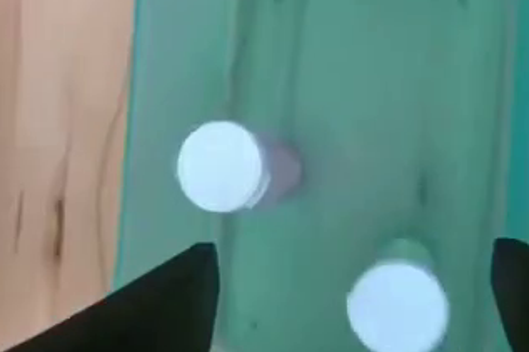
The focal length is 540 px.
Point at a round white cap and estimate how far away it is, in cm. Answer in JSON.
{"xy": [399, 301], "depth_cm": 15.5}
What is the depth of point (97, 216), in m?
0.235
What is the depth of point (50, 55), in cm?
24.2
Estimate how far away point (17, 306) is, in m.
0.242
